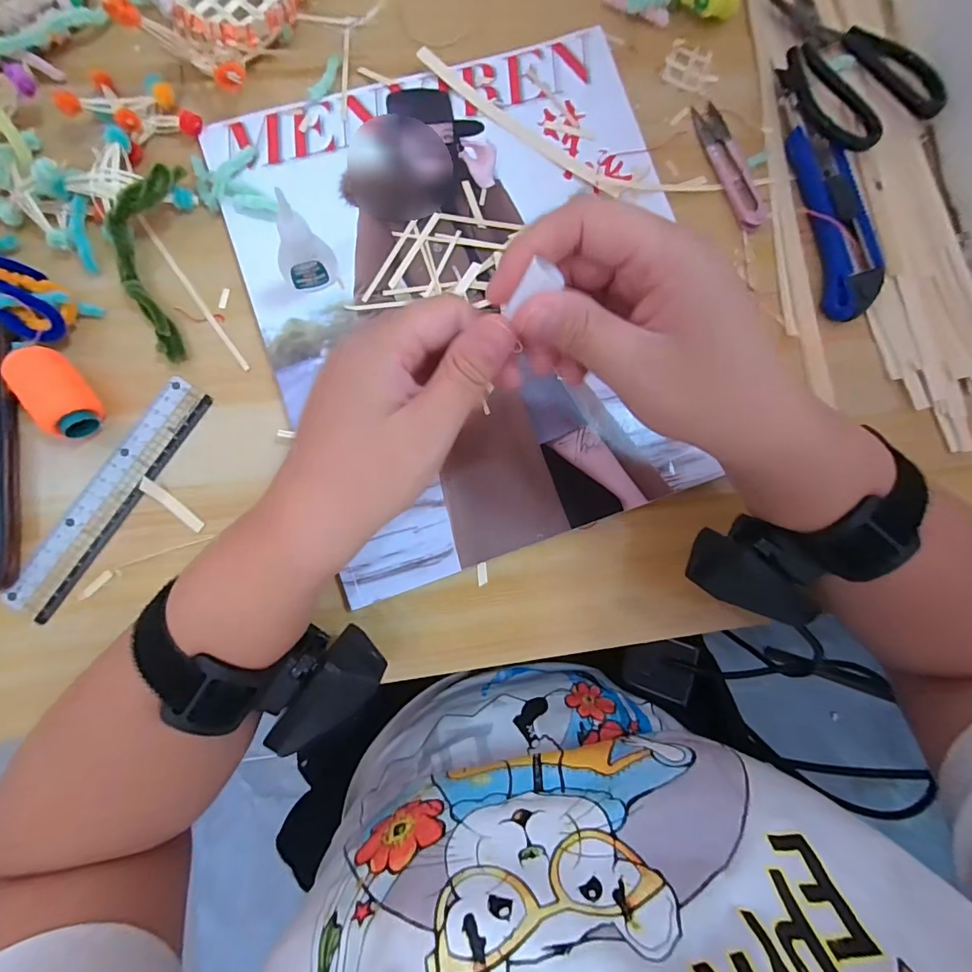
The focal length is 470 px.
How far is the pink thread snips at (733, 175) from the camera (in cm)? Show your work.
Edges: (696, 108), (756, 230)
True size ≈ 9.6 cm
Size in the image = √((756 − 696)² + (230 − 108)²) = 136 px
Depth = focal length × true size ÷ size in the image = 470 × 9.6 ÷ 136 = 33.2 cm
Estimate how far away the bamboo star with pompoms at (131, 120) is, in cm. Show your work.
Edges: (53, 96), (203, 126)
True size ≈ 9.4 cm
Size in the image = √((203 − 53)² + (126 − 96)²) = 153 px
Depth = focal length × true size ÷ size in the image = 470 × 9.4 ÷ 153 = 28.9 cm
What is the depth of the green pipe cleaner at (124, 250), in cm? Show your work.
Edges: (165, 164), (166, 359)
True size ≈ 11.7 cm
Size in the image = √((166 − 165)² + (359 − 164)²) = 195 px
Depth = focal length × true size ÷ size in the image = 470 × 11.7 ÷ 195 = 28.2 cm
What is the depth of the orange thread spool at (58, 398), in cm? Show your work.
Edges: (18, 348), (86, 437)
True size ≈ 6.5 cm
Size in the image = √((86 − 18)² + (437 − 348)²) = 112 px
Depth = focal length × true size ÷ size in the image = 470 × 6.5 ÷ 112 = 27.3 cm
